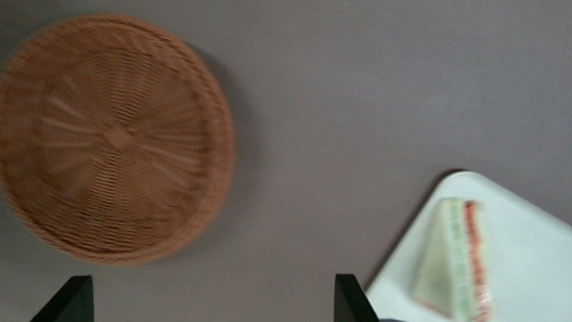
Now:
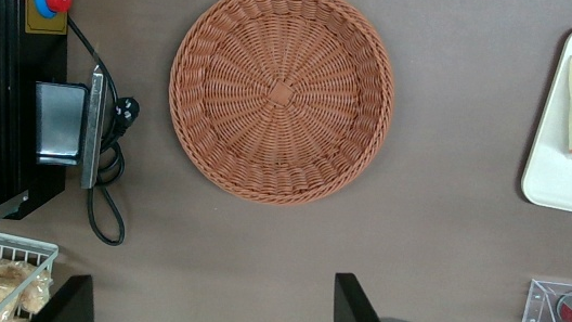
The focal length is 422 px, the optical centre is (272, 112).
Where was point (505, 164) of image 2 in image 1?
hidden
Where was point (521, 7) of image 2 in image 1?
[406, 128]
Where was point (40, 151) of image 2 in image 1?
out of view
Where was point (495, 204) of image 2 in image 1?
out of view
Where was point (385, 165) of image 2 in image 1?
[214, 247]
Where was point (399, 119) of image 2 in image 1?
[242, 205]
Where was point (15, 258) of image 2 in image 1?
out of view
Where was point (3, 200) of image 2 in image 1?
out of view
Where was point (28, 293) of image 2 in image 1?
out of view
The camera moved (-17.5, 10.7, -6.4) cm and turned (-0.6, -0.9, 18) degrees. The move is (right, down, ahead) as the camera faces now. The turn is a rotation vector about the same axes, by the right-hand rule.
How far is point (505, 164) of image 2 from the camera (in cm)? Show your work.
In image 1: hidden, so can't triangulate
Depth: about 61.1 cm
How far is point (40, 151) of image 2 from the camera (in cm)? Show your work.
In image 1: out of view, so can't triangulate
Depth: about 54.5 cm
